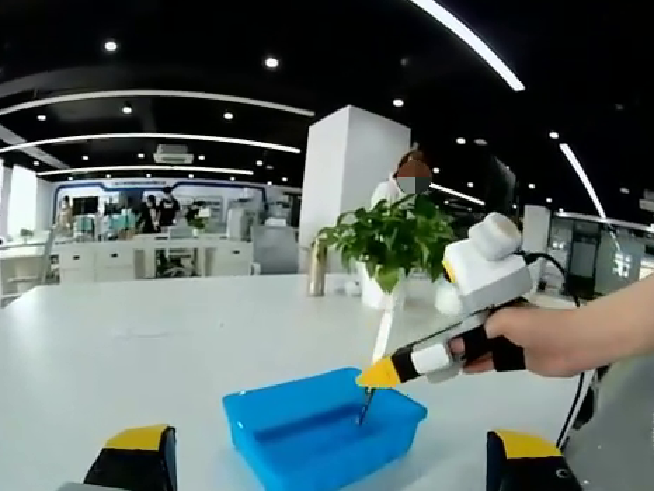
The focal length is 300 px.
### how far away is the surface at [91, 204] from the camera in this shot
Approximately 348.2 cm.

### For this photo, is the surface at [431, 452] or the surface at [124, 376] closer to the camera?
The surface at [431, 452] is closer to the camera.

### Is the distance from the camera to the surface at [407, 63] greater than the distance to the surface at [308, 344]?
yes

